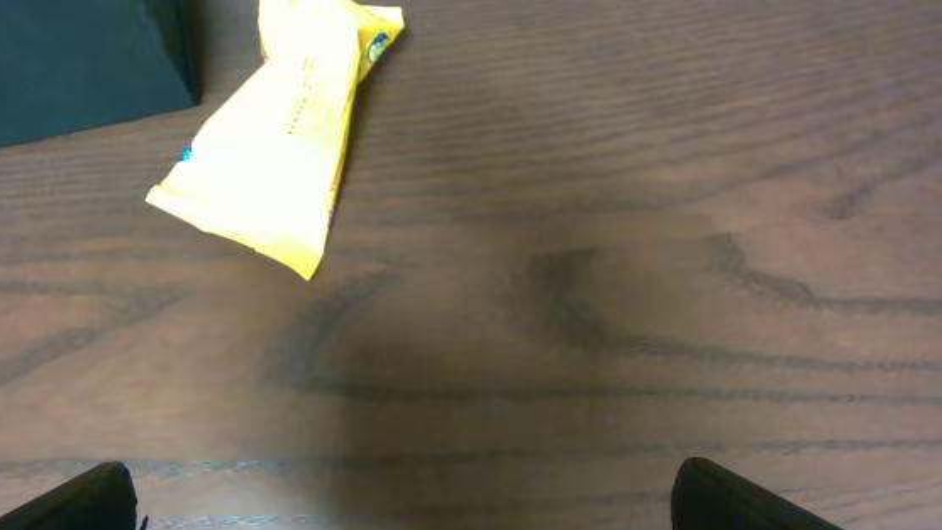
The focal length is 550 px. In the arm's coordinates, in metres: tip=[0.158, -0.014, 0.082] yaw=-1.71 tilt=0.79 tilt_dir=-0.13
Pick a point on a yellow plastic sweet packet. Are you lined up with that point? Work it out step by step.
Yellow plastic sweet packet: at (251, 185)
Going straight down, the gripper lands at: (397, 505)
Error right in the picture ≈ -0.054 m
Error up in the picture ≈ 0.112 m
Picture right, in the arm's axes = (cos(yaw), sin(yaw)) = (cos(-1.71), sin(-1.71)) = (-0.139, -0.990)
Picture up, in the arm's axes = (-sin(yaw), cos(yaw)) = (0.990, -0.139)
Move = error right * picture right + error up * picture up = -0.054 * (-0.139, -0.990) + 0.112 * (0.990, -0.139) = (0.118, 0.038) m
Target = tip + move = (0.158, -0.014) + (0.118, 0.038) = (0.276, 0.024) m
Distance to move = sqrt(0.118^2 + 0.038^2) = 0.124 m
Lined up (within 0.02 m)? 0.124 >= 0.02, so no
